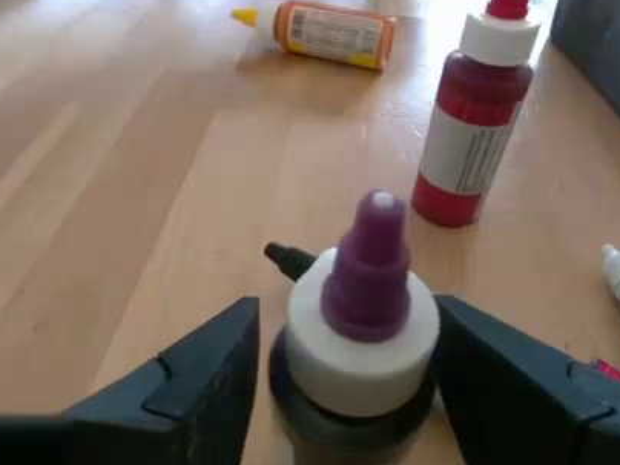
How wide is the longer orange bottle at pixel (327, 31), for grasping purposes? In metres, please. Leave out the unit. 0.035
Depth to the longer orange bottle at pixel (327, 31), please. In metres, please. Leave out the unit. 0.341
